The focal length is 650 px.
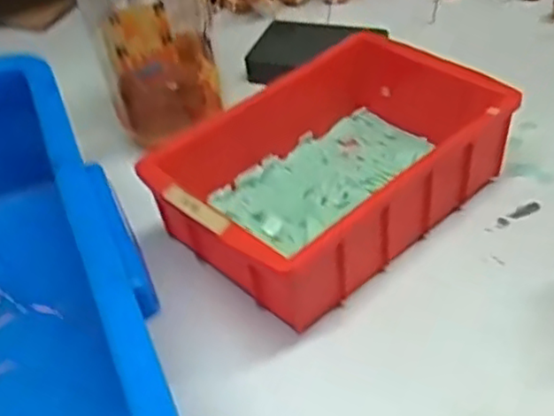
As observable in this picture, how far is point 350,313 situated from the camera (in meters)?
0.36

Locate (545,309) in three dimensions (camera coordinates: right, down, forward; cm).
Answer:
(15.1, 5.7, 35.7)

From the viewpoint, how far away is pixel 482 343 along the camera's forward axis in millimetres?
342

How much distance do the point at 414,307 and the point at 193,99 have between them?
0.21m

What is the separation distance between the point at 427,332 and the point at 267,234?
114 millimetres

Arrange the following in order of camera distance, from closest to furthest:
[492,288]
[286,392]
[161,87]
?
[286,392]
[492,288]
[161,87]

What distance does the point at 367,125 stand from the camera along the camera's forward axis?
1.572 ft

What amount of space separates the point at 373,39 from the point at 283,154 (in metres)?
0.10

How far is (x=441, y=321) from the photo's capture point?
0.35 m

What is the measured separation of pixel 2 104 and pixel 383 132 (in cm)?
25.0

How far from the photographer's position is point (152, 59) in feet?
1.46

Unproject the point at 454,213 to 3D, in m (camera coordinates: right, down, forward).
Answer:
(0.113, 0.004, 0.413)

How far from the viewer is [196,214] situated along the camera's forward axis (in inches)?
13.66

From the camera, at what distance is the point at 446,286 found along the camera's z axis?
1.216 ft

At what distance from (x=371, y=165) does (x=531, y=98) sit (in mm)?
141

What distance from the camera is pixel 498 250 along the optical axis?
387 mm

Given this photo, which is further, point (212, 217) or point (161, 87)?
point (161, 87)

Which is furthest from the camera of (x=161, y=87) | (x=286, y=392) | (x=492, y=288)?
(x=161, y=87)

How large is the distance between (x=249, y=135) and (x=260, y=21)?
0.22 m

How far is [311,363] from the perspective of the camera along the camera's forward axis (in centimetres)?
33.8

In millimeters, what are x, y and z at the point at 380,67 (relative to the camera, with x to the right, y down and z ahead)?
(71, -93, 458)
